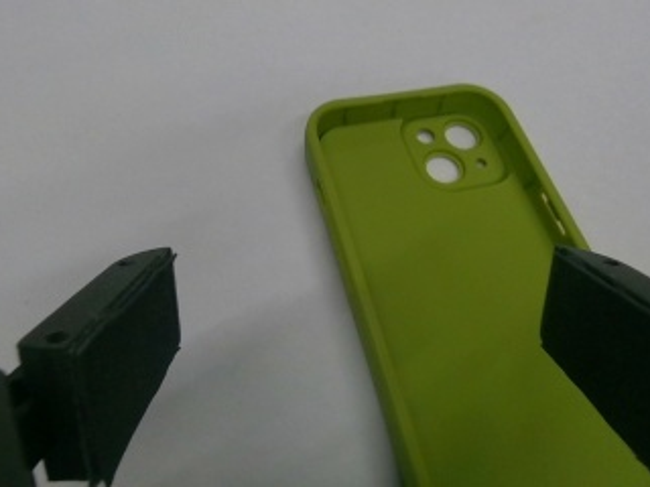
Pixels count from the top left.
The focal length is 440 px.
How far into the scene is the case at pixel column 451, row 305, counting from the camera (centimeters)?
14.3 centimeters

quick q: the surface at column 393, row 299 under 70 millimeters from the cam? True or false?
false

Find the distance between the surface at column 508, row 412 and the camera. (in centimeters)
12.9 centimeters

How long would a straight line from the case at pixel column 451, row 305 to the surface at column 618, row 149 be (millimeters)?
108 millimeters

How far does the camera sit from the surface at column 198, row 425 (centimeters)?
11.8 centimeters

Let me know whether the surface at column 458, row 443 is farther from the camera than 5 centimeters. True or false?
true

